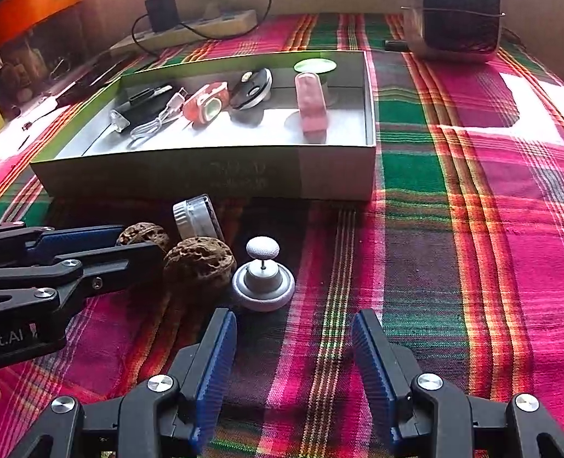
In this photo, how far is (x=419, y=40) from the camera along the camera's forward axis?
299mm

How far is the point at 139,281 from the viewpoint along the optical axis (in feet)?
0.465

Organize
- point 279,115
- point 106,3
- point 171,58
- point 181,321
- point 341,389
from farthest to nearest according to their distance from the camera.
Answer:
point 106,3, point 171,58, point 279,115, point 181,321, point 341,389

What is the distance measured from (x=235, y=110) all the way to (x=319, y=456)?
249 millimetres

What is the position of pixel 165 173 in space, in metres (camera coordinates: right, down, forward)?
(-0.068, -0.033, 0.188)

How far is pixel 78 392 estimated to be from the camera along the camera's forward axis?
0.122 metres

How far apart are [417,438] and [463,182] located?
16.3cm

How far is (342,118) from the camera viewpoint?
0.781ft

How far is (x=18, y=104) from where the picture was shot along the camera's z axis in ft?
1.561

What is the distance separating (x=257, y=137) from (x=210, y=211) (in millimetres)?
98

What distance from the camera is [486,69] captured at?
11.89 inches

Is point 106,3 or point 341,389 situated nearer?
point 341,389

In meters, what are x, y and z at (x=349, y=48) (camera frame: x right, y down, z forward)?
(0.079, -0.215, 0.355)

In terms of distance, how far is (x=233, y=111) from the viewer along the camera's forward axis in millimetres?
266

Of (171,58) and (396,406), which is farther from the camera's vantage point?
(171,58)

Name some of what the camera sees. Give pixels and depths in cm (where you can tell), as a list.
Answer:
- small heater (455,6): 26.0 cm
- grey knob (263,280): 13.3 cm
- orange tray (19,9)
- shallow green-rimmed box (205,179): 18.6 cm

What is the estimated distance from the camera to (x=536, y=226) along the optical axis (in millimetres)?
152
